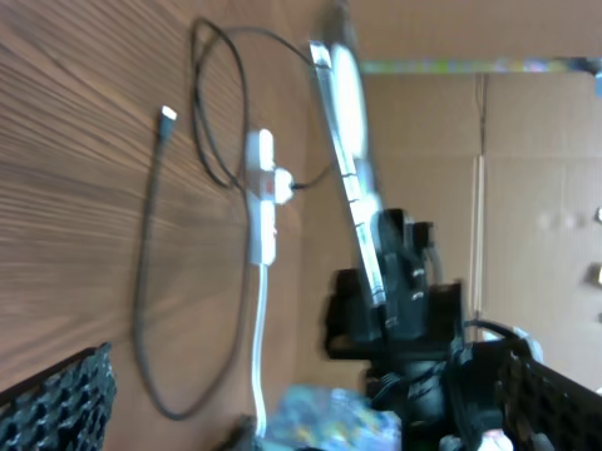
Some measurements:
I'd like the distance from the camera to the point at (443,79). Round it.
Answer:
40 inches
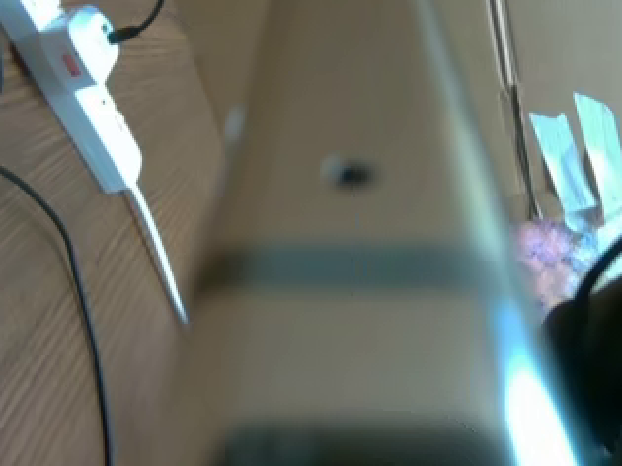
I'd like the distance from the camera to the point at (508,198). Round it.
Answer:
40 inches
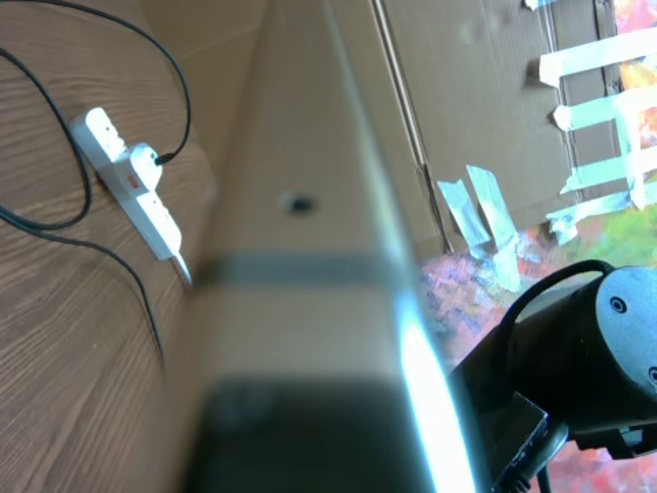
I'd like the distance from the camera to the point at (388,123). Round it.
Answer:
38 inches
